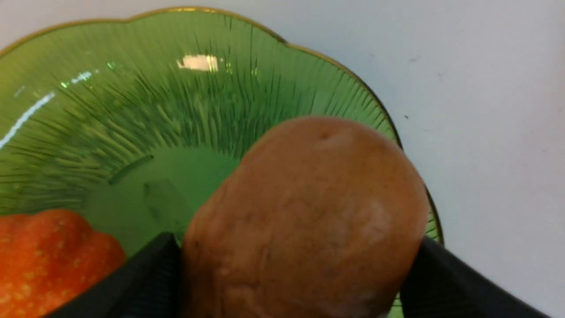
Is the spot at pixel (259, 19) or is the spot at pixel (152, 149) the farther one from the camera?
The spot at pixel (259, 19) lies farther out.
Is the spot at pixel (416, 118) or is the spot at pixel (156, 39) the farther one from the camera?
The spot at pixel (416, 118) lies farther out.
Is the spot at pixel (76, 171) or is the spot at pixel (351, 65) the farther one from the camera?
The spot at pixel (351, 65) lies farther out.
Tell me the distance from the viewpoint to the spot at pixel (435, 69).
It's about 0.313 meters away.
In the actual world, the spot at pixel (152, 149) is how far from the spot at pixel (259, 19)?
Estimated: 0.139 meters.
